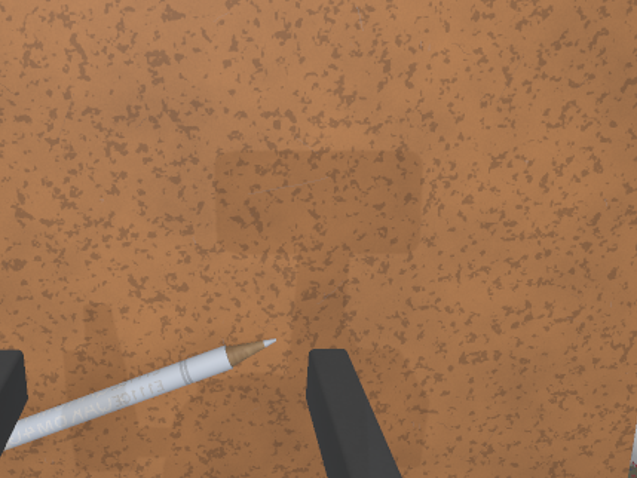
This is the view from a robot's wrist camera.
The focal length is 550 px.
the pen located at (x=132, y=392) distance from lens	24 centimeters
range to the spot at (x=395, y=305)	27 centimeters
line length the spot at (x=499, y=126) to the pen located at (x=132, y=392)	20 centimeters
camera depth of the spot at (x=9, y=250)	22 centimeters
